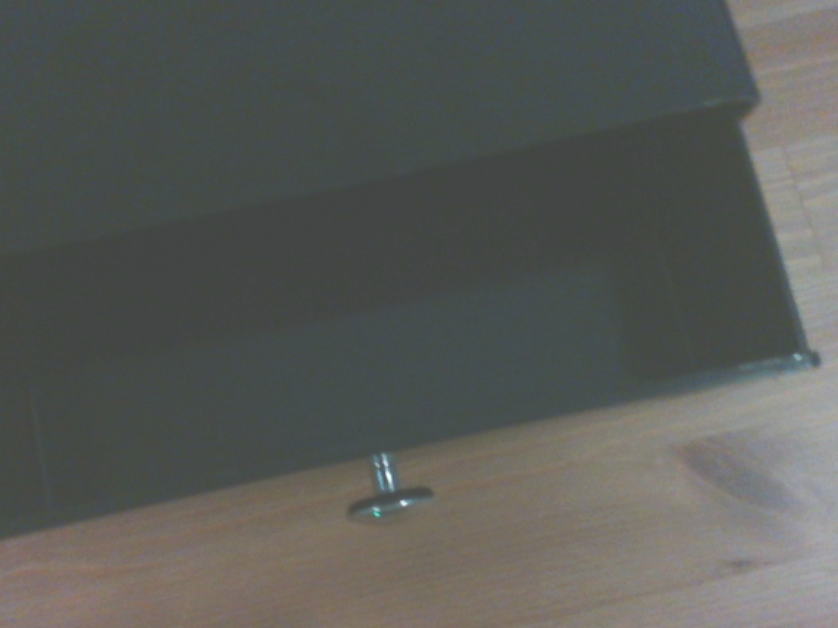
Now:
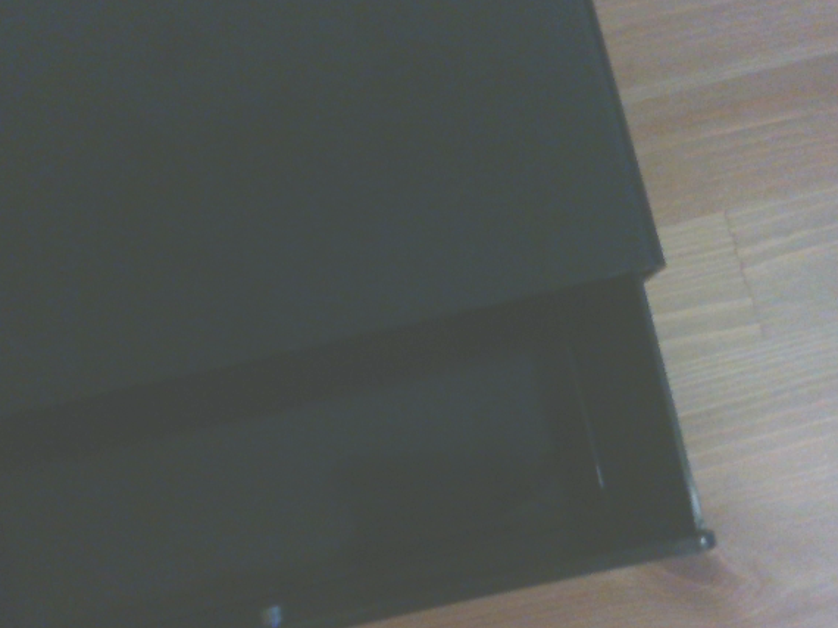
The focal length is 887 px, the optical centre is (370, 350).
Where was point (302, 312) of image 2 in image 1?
[413, 146]
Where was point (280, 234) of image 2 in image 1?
[391, 74]
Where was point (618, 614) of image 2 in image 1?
[683, 538]
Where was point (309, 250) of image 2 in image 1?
[419, 89]
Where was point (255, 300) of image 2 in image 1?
[368, 135]
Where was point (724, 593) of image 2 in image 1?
[789, 518]
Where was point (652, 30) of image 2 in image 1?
out of view
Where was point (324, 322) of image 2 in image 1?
[435, 155]
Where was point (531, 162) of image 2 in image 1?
[632, 5]
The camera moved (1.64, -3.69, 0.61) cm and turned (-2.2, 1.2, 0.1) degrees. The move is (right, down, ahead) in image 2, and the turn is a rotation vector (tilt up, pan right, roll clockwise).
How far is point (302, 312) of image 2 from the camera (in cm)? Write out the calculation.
Same point in image 1: (413, 146)
Lens distortion: small
Without the rotation = (413, 146) rotated by (2.2, -1.2, -0.1) degrees = (394, 110)
Shift in y = 110 - 312 = -202 px
Pixels from centre = 110 - 350 = -240 px
Depth = (focal length * move down - pixels from centre * move ahead) / shift = (887 * (-3.69) - (-240) * 0.61) / (-202) = (-3273.03 - (-146.4)) / (-202) = -3126.63 / (-202) = 15.5 cm
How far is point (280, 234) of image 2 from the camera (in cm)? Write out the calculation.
Same point in image 1: (391, 74)
Lens distortion: small
Without the rotation = (391, 74) rotated by (2.2, -1.2, -0.1) degrees = (372, 36)
Shift in y = 36 - 234 = -198 px
Pixels from centre = 36 - 350 = -314 px
Depth = (focal length * move down - pixels from centre * move ahead) / shift = (887 * (-3.69) - (-314) * 0.61) / (-198) = (-3273.03 - (-191.54)) / (-198) = -3081.49 / (-198) = 15.6 cm
